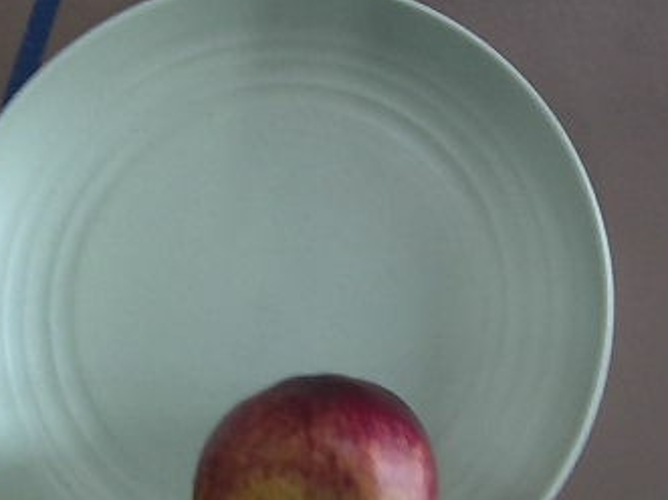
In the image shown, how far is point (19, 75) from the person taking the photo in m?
0.365

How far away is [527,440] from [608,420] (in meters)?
0.037

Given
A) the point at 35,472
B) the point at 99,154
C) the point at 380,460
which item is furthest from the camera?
the point at 99,154

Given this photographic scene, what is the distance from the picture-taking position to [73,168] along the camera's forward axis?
343mm

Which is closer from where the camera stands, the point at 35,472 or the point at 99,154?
the point at 35,472

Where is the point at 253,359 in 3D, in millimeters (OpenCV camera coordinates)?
(-29, 39, 334)

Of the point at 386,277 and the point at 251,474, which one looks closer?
the point at 251,474

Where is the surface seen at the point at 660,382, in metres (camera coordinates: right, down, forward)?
(0.115, 0.046, 0.324)

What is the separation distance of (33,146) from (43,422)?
0.097 metres

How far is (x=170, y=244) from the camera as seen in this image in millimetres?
343

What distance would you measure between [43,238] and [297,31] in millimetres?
119

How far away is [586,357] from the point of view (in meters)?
0.303

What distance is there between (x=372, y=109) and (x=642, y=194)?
0.337ft

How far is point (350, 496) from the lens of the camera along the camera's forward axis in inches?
10.02

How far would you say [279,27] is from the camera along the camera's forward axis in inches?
13.32

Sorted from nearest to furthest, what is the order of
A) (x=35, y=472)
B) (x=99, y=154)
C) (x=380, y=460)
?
(x=380, y=460) → (x=35, y=472) → (x=99, y=154)

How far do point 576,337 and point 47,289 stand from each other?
18.7 cm

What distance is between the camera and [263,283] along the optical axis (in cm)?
33.8

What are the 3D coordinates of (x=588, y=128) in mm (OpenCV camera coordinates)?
(93, -45, 339)

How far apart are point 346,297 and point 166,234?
70 mm

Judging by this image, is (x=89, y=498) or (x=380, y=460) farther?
(x=89, y=498)

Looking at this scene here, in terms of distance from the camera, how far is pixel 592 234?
0.306m

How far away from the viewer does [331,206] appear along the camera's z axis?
0.339 meters
